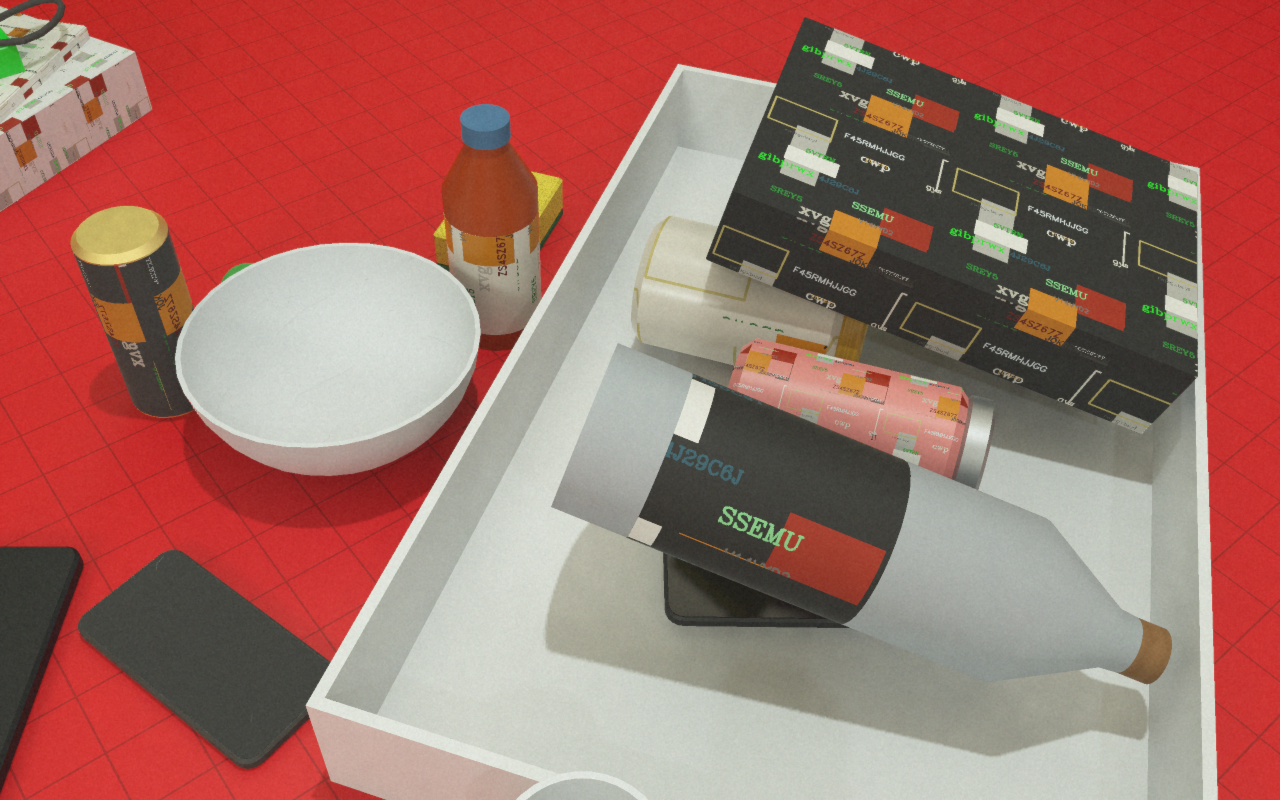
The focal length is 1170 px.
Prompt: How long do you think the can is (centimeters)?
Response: 13.7 cm

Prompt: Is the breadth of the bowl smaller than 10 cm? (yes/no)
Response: no

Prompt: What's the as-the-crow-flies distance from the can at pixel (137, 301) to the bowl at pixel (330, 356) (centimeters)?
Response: 13.8 cm

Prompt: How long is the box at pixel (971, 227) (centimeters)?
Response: 28.5 cm

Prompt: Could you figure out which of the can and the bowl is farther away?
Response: the bowl

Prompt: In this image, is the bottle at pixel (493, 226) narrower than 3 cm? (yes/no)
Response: no

